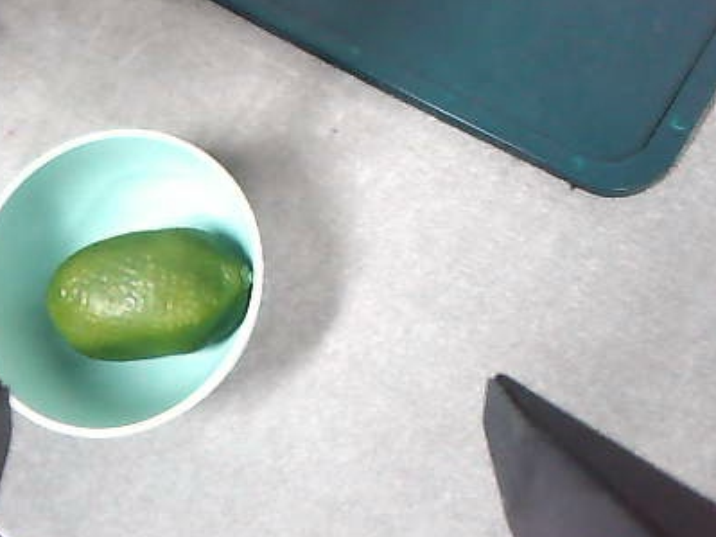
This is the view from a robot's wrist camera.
Input: How far is the teal ceramic bowl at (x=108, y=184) from the end of the gripper fingers in cm? A rough figure will do. Answer in a sentence.
Output: From the fingertips, the distance to the teal ceramic bowl comes to 24 cm.
